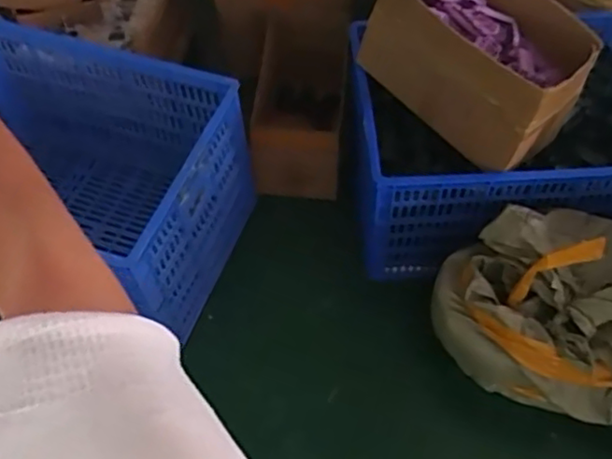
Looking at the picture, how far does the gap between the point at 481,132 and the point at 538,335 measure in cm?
38.3

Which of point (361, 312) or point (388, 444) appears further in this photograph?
point (361, 312)

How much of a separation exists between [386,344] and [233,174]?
49.5 centimetres

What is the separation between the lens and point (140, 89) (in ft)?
4.814

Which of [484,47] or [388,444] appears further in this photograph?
[388,444]

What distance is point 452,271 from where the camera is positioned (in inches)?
50.74

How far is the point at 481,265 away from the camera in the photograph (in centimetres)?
123.7

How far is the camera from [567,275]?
1.188m

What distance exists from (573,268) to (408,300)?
392mm

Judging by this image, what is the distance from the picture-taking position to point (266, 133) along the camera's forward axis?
142.7cm

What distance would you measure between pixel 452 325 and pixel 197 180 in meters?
0.575

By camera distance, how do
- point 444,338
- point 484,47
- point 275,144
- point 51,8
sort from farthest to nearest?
point 51,8 → point 275,144 → point 444,338 → point 484,47

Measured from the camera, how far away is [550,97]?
1.053 m

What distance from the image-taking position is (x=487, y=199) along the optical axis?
1260mm

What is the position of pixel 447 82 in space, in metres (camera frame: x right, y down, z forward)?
(0.259, -0.269, 1.185)

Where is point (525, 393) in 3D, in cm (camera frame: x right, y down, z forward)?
(43.0, 32.0, 126.6)

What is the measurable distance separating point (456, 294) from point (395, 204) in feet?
0.675

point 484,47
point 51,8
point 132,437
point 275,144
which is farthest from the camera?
point 51,8

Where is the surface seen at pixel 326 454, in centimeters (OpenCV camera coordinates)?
(4.3, 44.0, 131.0)

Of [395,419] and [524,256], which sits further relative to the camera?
[395,419]

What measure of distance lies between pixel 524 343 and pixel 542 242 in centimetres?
18.7

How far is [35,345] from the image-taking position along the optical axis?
212 millimetres

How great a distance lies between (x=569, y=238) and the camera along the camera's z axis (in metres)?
1.201
